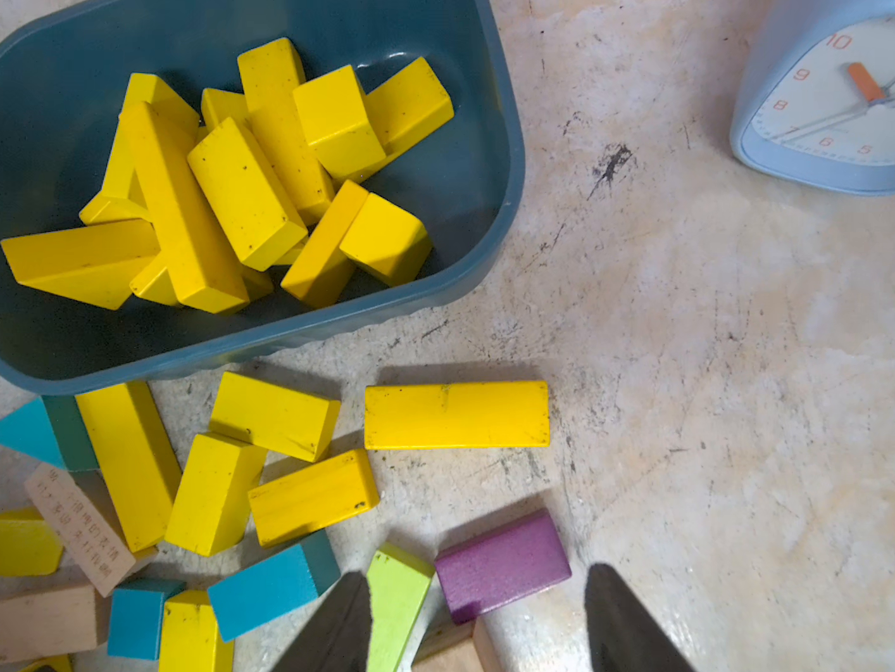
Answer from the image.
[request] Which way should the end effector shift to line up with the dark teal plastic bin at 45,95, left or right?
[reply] left
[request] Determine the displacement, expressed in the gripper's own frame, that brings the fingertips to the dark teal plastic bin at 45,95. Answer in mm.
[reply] left by 214; up by 104; forward by 179
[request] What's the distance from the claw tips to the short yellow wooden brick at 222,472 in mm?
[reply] 164
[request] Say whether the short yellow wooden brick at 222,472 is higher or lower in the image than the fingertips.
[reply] higher
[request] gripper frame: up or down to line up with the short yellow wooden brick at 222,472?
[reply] down
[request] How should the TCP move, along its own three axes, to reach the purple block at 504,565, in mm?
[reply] right by 14; down by 78; forward by 75
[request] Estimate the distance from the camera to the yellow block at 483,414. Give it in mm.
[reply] 205
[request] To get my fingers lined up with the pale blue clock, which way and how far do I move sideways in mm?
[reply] right by 159
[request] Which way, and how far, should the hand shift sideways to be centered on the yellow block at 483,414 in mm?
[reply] right by 4
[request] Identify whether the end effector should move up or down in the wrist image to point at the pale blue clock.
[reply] up
